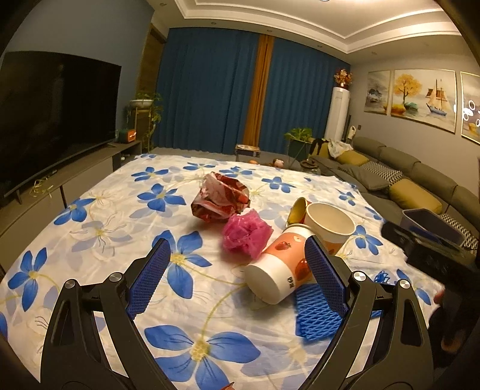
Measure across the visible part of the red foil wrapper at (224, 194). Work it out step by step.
True span: about 7.6 cm
Edge pixels: (212, 220), (232, 178)
Apparent span = sqrt((232 - 212)^2 + (220 - 178)^2) = 47 px
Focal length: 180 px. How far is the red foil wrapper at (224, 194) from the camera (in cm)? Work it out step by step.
Distance from the camera = focal length * true span / apparent span = 180 * 7.6 / 47 = 29.1 cm
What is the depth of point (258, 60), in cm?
264.3
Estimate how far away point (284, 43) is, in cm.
249.8
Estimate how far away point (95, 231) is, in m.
0.216
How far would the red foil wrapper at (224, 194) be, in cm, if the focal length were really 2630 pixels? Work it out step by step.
Distance from the camera = focal length * true span / apparent span = 2630 * 7.6 / 47 = 425.3 cm
